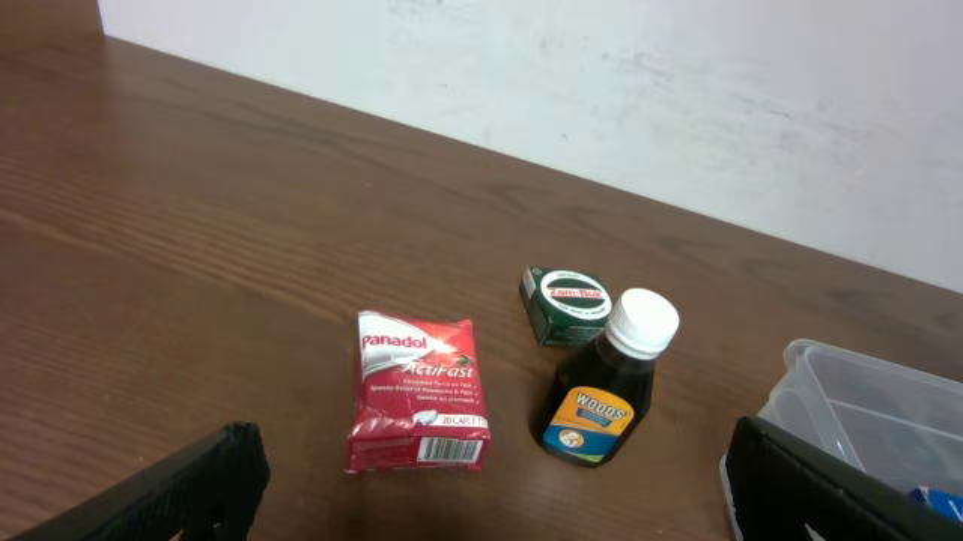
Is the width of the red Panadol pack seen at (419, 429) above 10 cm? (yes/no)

no

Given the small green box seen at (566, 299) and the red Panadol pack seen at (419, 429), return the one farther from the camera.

It would be the small green box.

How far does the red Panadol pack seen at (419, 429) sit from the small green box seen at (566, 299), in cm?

They're about 16.2 cm apart.

